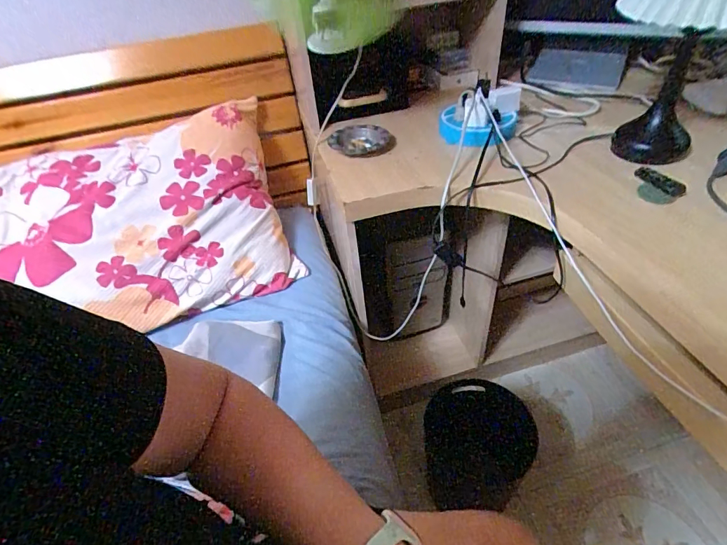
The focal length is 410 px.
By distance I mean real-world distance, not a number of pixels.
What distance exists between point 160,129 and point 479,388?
2.974 feet

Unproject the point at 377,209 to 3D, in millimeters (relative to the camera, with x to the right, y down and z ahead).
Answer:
(23, -104, 683)

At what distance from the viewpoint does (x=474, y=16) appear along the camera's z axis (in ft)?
3.011

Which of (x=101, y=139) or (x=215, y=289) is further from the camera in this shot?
(x=101, y=139)

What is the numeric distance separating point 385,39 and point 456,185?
307 mm

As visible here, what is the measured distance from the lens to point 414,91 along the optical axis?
102.8cm

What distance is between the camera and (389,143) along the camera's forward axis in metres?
0.804

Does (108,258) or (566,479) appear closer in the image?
(108,258)

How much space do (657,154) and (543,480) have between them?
80.9 cm

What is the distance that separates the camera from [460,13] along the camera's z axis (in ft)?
2.944

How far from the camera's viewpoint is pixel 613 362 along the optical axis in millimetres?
1197

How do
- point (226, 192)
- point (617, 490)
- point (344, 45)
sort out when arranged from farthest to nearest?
point (617, 490)
point (226, 192)
point (344, 45)

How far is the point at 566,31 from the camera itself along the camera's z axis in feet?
3.081

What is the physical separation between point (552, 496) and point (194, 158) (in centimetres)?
115.1

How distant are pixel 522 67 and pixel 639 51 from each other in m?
0.246

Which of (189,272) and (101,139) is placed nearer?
(189,272)

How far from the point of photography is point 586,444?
1.104 metres

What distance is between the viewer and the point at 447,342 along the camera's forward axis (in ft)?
4.111

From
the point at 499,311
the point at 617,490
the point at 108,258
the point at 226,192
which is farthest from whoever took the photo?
the point at 499,311

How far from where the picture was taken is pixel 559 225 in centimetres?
60.8

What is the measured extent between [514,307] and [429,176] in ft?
2.212

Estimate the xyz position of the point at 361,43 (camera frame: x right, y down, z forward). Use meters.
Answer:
(-0.004, -0.377, 0.674)

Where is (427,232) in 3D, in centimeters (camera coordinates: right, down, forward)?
(12.1, -7.5, 77.4)
